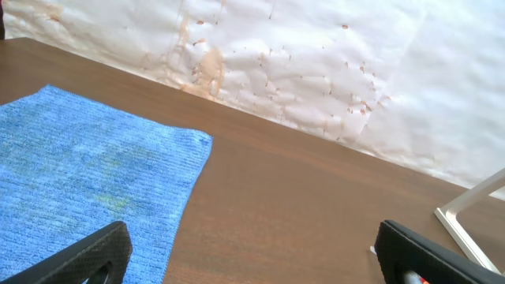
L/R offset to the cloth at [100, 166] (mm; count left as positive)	+198
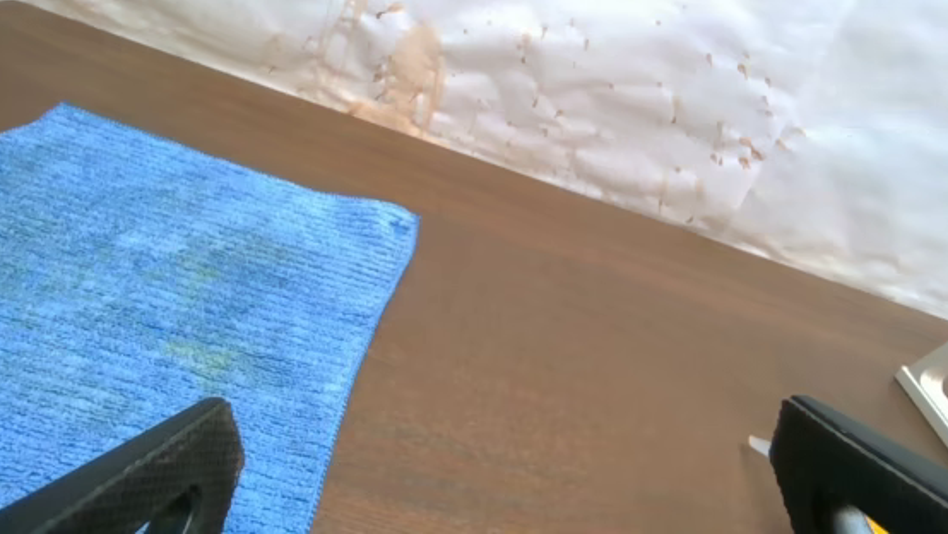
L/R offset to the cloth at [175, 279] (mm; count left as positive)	+199
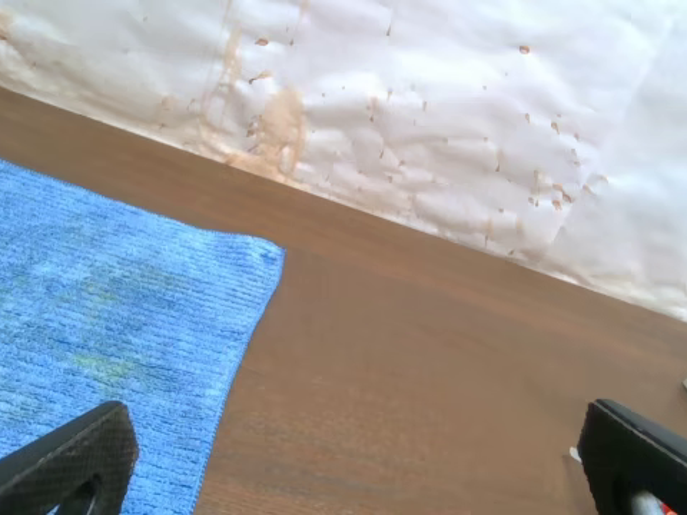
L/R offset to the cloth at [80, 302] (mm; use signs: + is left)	+199
